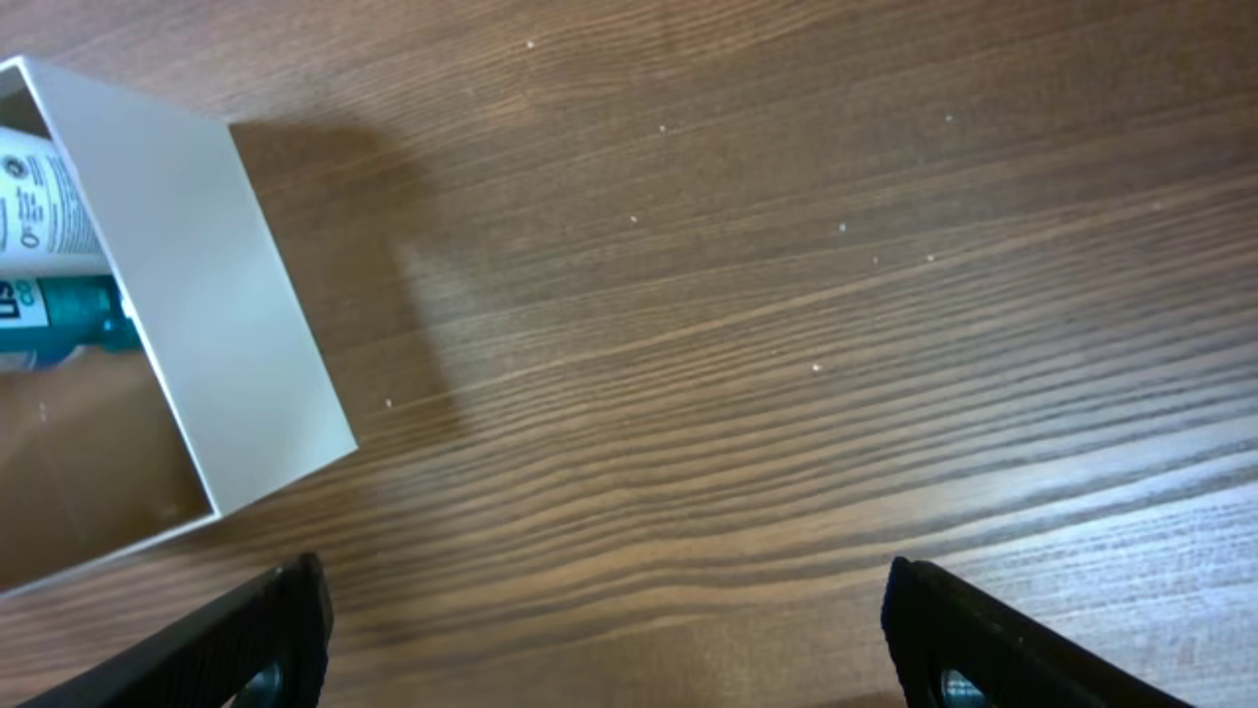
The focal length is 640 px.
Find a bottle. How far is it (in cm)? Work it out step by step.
Location: (50, 246)
Edge pixels: (55, 148), (55, 276)
Size in the image = 276 - 148 = 128 px
True size ≈ 4.9 cm
Depth = focal length · true size / size in the image = 640 · 4.9 / 128 = 24.5 cm
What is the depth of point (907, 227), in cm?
30.0
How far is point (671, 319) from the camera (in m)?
0.32
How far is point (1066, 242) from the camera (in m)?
0.29
